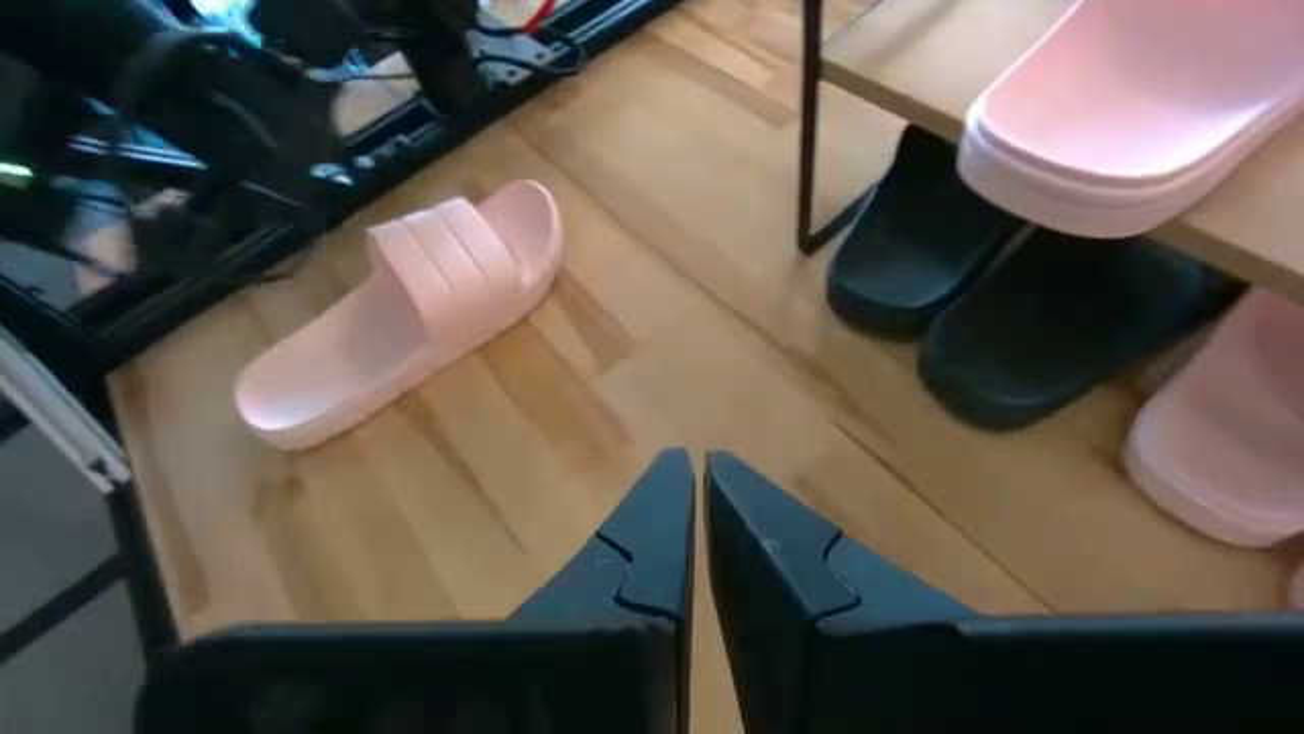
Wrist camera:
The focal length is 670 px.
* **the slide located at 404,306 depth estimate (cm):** 45.0
